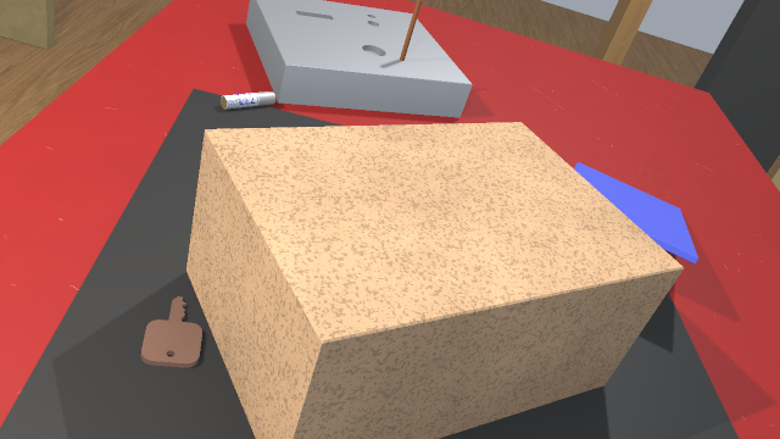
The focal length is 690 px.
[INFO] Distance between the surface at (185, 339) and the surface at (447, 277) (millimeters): 140
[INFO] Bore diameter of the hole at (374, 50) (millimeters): 22
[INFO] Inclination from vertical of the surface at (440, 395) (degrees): 0
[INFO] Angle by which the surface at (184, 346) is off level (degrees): 0
